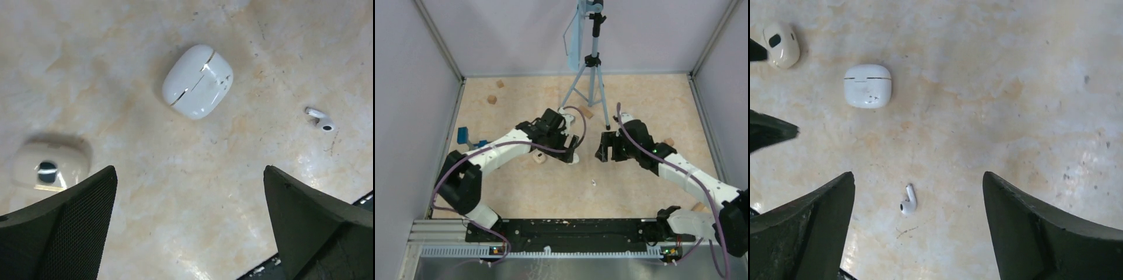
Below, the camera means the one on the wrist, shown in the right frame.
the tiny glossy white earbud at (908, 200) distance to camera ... 278 mm.
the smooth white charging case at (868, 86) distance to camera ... 252 mm.
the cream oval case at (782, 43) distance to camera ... 285 mm.
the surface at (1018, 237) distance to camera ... 95 mm.
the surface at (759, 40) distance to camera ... 327 mm.
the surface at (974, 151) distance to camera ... 249 mm.
